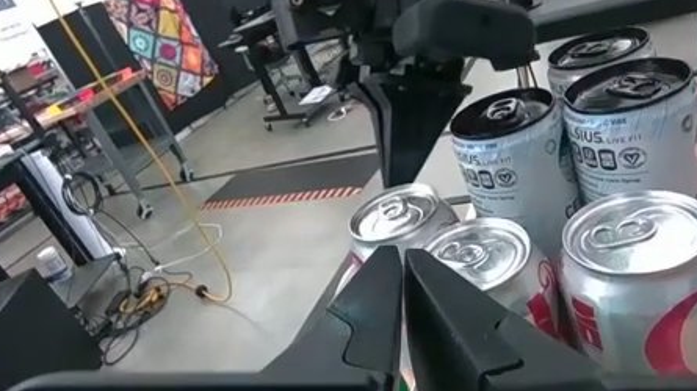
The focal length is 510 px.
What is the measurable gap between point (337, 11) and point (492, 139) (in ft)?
0.369

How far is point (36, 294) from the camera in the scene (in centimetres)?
217.0

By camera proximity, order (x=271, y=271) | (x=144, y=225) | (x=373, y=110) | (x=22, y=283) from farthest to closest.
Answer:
(x=144, y=225) > (x=271, y=271) > (x=22, y=283) > (x=373, y=110)

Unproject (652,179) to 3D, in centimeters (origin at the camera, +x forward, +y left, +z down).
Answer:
(21.8, -13.2, -0.7)

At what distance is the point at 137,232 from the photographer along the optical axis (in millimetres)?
3756

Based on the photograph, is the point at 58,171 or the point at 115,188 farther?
the point at 115,188

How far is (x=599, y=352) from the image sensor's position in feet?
0.647

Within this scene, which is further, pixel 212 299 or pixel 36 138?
pixel 36 138

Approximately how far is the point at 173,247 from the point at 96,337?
0.749 metres

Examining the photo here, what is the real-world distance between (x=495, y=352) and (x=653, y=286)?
145mm

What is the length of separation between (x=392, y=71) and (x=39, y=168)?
3.166 m

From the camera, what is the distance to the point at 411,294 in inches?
3.57

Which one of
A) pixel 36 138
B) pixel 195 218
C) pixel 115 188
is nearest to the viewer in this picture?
pixel 36 138

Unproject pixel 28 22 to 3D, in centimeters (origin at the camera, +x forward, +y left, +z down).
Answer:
(435.9, 277.8, -150.6)

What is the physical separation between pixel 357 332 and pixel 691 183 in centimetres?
21.6

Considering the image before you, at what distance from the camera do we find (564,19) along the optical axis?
3.049 feet

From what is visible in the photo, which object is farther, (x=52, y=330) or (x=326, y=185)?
(x=326, y=185)

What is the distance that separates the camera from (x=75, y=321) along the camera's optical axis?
236.7 cm

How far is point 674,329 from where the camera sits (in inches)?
6.94

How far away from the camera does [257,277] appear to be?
2.521 m

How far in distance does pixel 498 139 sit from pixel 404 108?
0.236ft

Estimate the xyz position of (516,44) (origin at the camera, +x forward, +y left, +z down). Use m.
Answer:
(0.229, -0.077, -0.070)

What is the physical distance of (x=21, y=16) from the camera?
14.184ft
